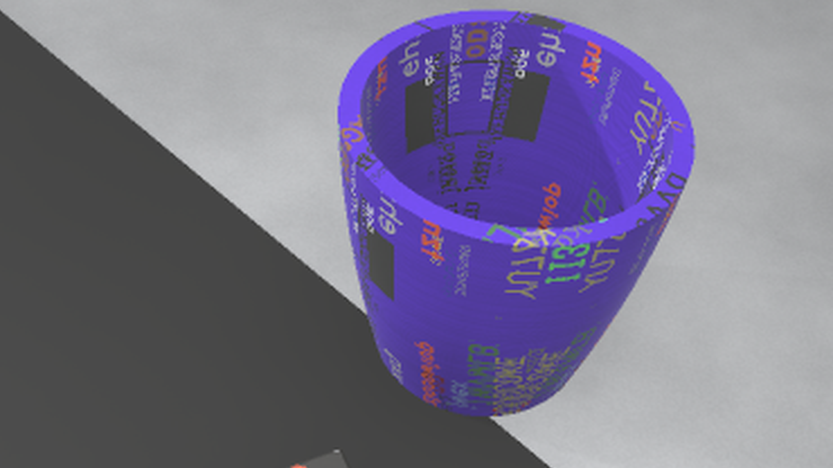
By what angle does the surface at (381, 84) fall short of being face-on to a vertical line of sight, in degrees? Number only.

88

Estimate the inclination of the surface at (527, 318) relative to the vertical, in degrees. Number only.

5

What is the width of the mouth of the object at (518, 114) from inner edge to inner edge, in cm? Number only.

5.8

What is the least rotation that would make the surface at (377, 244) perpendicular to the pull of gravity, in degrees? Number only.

86

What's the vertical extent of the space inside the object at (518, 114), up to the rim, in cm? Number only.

5.7

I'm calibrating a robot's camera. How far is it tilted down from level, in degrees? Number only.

47

